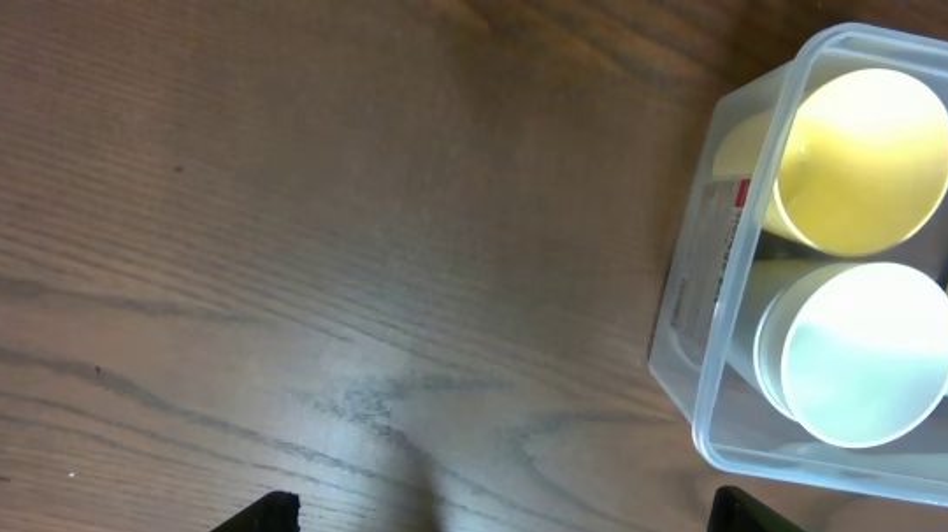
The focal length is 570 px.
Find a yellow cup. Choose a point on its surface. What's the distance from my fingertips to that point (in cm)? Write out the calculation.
Where the fingertips would meet: pixel (487, 518), depth ~ 9.5 cm
Yellow cup: pixel (868, 160), depth ~ 26.7 cm
Forward = object depth - fingertip depth = 26.7 - 9.5 = 17.2 cm
Right of the fingertips ~ 17.9 cm
Down from the fingertips ~ -10.8 cm
Distance = sqrt(forward**2 + right**2 + down**2) = sqrt(17.2**2 + 17.9**2 + (-10.8)**2) = 27.1 cm
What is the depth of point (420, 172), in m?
0.306
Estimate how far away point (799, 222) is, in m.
0.287
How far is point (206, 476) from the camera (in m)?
0.334
